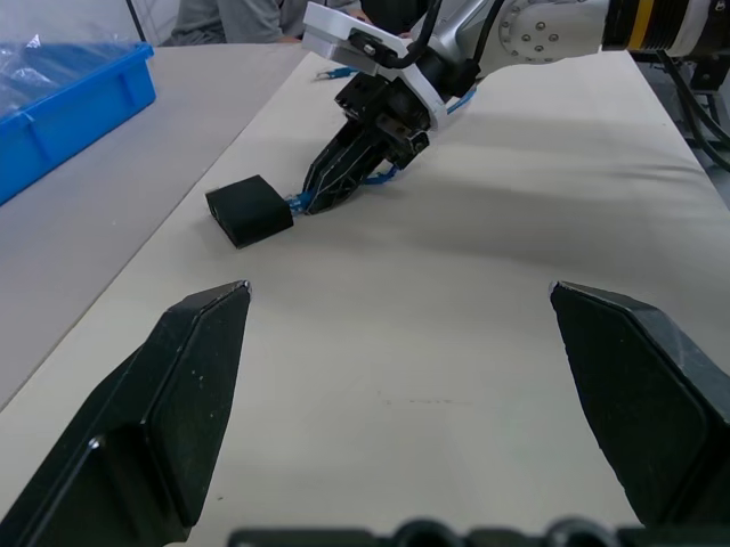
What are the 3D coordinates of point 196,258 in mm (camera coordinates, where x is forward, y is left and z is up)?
(304, 113, 11)

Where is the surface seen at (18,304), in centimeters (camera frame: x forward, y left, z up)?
(28.4, 22.0, -1.9)

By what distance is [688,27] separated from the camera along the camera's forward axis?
0.852 feet

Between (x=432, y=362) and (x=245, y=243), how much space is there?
0.505 feet

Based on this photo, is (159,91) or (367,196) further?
(159,91)

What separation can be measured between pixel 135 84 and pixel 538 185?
44.0cm

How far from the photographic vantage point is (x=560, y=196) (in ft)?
1.054

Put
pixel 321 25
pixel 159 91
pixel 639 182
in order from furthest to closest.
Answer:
1. pixel 159 91
2. pixel 639 182
3. pixel 321 25

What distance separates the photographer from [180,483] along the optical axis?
65 millimetres

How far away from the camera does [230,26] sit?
1.010 meters

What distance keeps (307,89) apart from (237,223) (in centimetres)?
28.1

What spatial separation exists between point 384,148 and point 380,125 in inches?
0.80

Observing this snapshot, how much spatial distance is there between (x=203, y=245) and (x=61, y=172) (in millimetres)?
215

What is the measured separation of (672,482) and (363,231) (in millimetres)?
255

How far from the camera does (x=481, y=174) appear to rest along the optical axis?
1.141 ft

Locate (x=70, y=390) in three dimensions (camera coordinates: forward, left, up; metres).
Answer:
(0.232, 0.153, -0.060)

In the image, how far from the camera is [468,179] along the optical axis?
345mm

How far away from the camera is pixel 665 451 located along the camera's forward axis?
0.065 metres

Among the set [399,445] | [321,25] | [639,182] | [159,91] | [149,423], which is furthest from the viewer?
[159,91]

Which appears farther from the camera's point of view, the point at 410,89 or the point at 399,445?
the point at 410,89

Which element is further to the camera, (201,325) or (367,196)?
(367,196)

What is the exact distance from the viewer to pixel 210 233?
0.324 meters

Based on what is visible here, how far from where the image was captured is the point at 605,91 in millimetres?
443
